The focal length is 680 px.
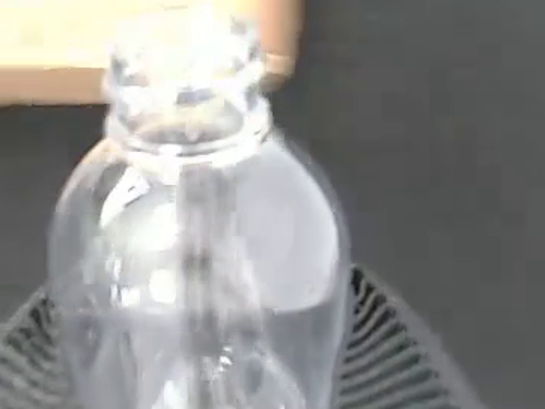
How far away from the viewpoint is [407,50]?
12.60 inches

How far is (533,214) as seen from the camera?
328mm

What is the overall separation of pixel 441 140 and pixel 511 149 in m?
0.035

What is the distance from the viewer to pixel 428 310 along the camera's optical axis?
311 millimetres

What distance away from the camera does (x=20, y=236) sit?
0.881 ft

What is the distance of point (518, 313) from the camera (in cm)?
32.2

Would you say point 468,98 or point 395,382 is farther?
point 468,98

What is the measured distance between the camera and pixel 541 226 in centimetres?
32.9

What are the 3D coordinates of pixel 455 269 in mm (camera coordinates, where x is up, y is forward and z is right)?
(-29, 316, 82)

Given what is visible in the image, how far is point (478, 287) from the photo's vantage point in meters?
0.318

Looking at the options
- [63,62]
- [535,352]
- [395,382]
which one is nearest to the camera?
[395,382]

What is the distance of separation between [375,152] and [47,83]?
0.146 metres

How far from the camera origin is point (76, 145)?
27.7 centimetres

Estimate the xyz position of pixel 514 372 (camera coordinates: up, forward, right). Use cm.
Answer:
(-7.5, 31.8, 10.8)

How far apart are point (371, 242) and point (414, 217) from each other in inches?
0.95

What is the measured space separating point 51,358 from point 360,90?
236 millimetres

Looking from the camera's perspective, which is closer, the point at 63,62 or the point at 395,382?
the point at 395,382

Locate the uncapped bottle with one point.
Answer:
(191, 218)
